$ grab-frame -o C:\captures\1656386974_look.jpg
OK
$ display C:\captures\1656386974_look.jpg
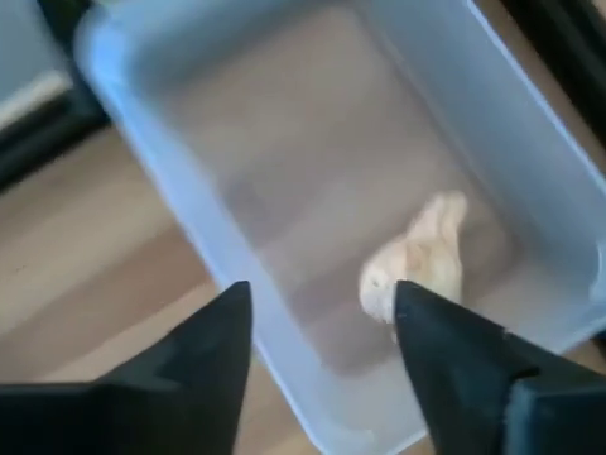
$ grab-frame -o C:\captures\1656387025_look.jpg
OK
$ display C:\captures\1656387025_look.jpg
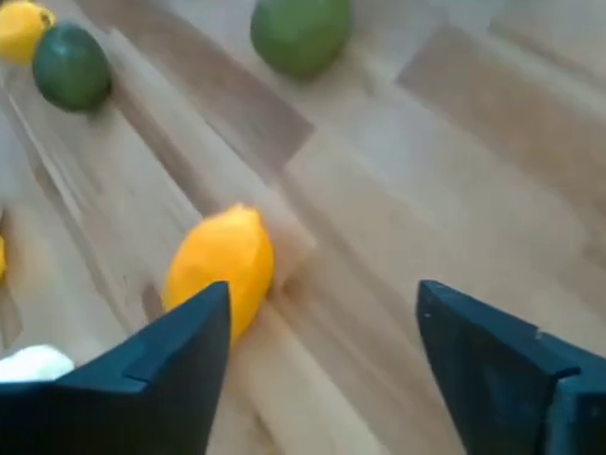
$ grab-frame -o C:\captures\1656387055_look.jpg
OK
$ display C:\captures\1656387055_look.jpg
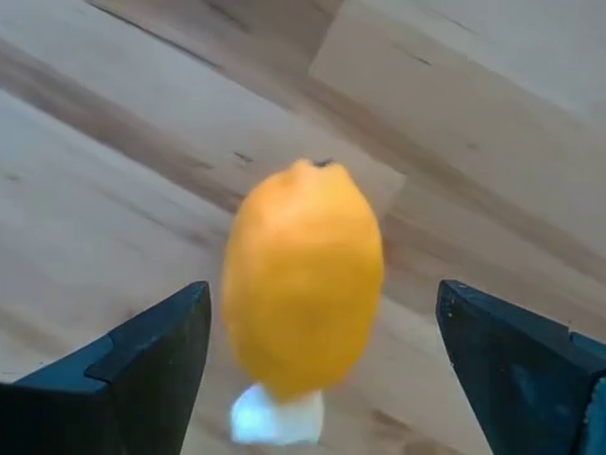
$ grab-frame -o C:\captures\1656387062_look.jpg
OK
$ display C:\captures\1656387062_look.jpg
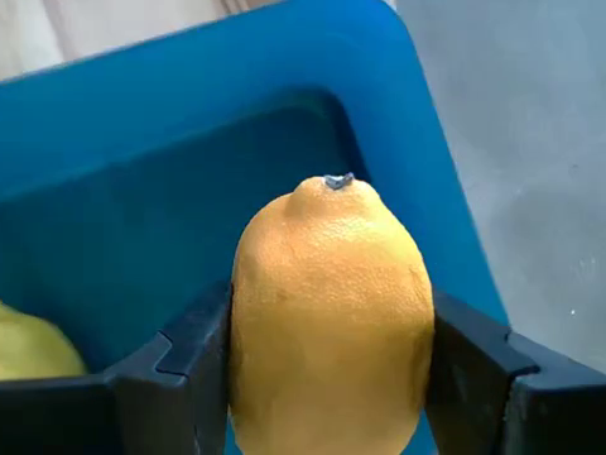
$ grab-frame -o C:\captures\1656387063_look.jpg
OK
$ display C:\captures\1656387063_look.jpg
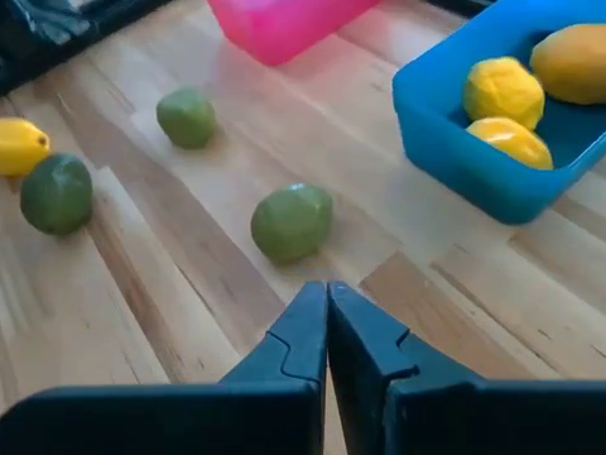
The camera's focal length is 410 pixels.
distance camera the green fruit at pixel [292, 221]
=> The green fruit at pixel [292, 221] sits 0.262 m from the camera.
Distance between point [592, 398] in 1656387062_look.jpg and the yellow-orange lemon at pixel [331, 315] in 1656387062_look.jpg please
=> Point [592, 398] in 1656387062_look.jpg and the yellow-orange lemon at pixel [331, 315] in 1656387062_look.jpg sit about 0.040 m from each other.
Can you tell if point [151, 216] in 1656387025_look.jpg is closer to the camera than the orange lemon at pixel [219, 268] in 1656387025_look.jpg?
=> no
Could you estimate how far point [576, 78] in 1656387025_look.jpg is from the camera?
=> The image puts point [576, 78] in 1656387025_look.jpg at a depth of 0.177 m.
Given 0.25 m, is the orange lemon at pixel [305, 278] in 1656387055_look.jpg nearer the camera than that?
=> yes
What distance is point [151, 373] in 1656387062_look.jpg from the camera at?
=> Point [151, 373] in 1656387062_look.jpg has a depth from the camera of 0.058 m.
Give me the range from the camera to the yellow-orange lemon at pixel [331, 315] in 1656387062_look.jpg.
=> The depth of the yellow-orange lemon at pixel [331, 315] in 1656387062_look.jpg is 0.075 m.
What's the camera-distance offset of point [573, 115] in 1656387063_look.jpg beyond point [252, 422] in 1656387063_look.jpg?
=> Along the optical axis, point [573, 115] in 1656387063_look.jpg lies beyond point [252, 422] in 1656387063_look.jpg by 0.283 m.
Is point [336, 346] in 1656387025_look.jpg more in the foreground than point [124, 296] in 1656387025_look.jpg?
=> yes
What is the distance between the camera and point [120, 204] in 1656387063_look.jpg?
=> Point [120, 204] in 1656387063_look.jpg sits 0.350 m from the camera.
